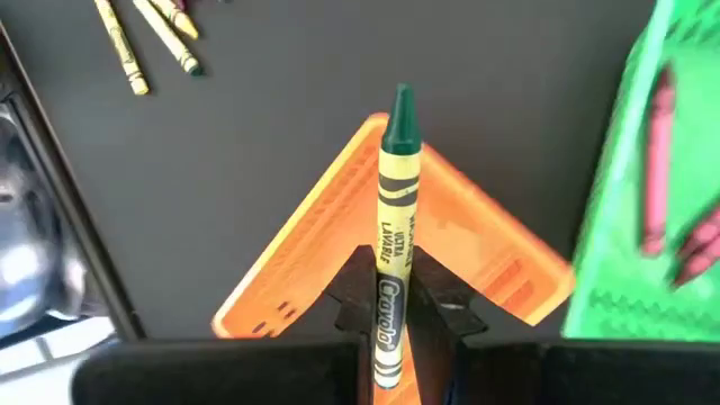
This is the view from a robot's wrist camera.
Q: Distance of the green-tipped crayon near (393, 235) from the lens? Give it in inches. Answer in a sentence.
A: The camera is separated from the green-tipped crayon near (393, 235) by 3.3 in.
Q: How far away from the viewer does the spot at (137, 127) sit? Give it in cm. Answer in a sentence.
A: The depth of the spot at (137, 127) is 28.0 cm.
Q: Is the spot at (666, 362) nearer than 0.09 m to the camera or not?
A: Yes
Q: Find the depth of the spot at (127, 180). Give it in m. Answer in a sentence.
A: The spot at (127, 180) appears at a camera distance of 0.291 m.
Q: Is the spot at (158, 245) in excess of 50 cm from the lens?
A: No
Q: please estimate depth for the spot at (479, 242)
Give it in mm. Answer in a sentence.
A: From where the picture was taken, the spot at (479, 242) is about 207 mm away.
